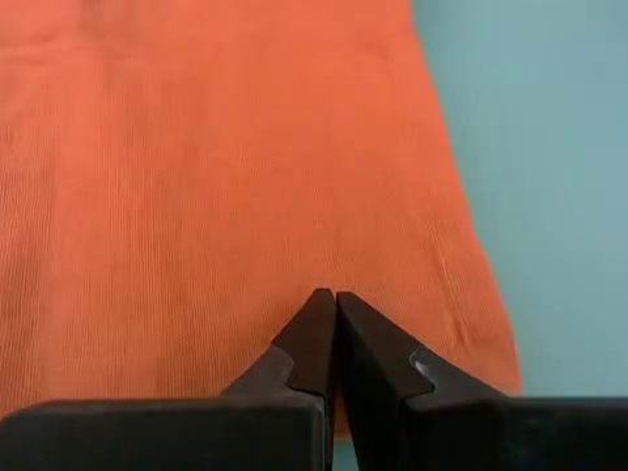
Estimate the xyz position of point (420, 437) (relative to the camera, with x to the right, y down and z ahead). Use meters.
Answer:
(0.014, 0.026, 0.054)

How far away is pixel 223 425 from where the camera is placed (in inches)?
1.38

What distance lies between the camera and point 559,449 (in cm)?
3.7

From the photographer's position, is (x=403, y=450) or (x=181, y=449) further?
(x=403, y=450)

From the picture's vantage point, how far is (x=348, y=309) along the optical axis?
9.4cm

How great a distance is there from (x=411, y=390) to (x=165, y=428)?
3.7 centimetres

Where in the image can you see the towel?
[135,170]

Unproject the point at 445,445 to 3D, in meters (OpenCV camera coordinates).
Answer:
(0.015, 0.023, 0.047)

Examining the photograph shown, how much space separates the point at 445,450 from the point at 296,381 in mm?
23

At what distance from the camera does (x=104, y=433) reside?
0.115 feet

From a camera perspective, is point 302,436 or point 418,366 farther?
point 418,366

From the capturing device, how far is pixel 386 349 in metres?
0.073

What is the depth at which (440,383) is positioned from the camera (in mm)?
62

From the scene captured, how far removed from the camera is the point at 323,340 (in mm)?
77

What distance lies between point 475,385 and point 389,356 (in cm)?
1.4

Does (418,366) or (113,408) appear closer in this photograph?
(113,408)

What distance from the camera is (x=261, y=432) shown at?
35 mm
